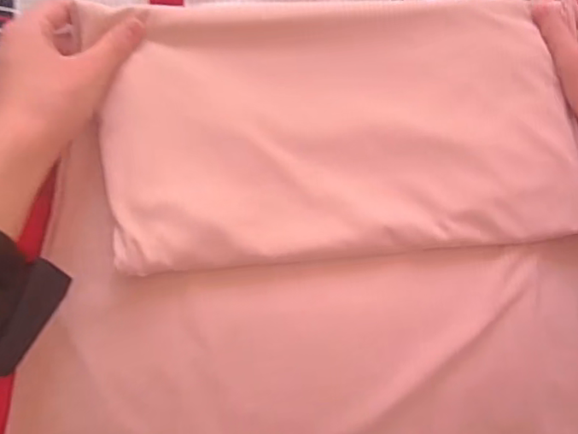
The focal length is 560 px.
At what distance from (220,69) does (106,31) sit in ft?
0.295

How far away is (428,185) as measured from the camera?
0.418 metres

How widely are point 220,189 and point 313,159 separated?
71mm

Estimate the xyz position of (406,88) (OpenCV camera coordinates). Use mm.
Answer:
(92, -100, 423)

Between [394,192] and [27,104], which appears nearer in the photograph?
[27,104]

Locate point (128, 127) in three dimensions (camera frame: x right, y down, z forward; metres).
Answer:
(-0.114, -0.065, 0.412)

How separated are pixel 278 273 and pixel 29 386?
18.6 centimetres

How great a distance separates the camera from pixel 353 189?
0.417 metres

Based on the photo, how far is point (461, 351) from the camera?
16.63 inches

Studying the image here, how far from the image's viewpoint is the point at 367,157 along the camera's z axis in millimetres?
419

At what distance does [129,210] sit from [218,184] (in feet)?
0.209

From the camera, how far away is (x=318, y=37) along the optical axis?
43.0 cm

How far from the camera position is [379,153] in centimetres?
41.9

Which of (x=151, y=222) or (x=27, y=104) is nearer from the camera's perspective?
(x=27, y=104)

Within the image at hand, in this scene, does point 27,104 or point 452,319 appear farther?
point 452,319

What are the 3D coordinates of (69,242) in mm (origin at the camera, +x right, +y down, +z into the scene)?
(-154, 16, 415)

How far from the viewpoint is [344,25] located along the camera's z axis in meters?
0.434

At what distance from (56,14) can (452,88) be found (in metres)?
0.297

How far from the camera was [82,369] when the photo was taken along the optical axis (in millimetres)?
416

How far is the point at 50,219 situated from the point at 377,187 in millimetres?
237

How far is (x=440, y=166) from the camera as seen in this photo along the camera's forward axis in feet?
1.376
